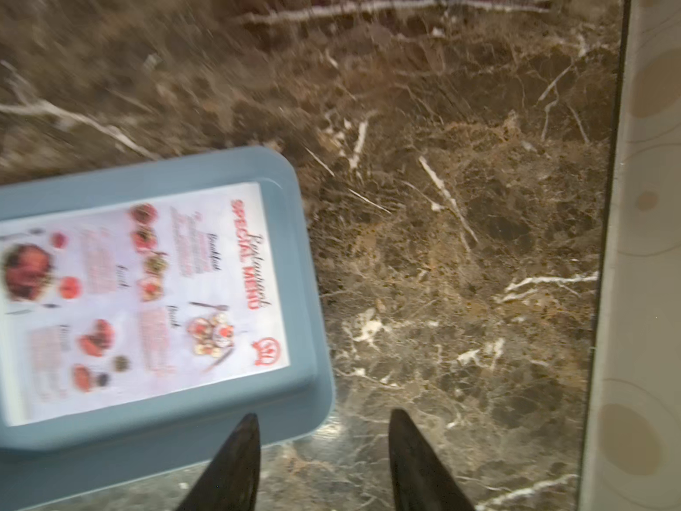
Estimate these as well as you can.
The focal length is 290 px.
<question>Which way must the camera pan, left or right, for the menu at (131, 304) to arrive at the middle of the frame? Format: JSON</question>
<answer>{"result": "left"}</answer>
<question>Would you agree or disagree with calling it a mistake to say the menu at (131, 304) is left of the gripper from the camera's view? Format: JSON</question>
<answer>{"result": "disagree"}</answer>
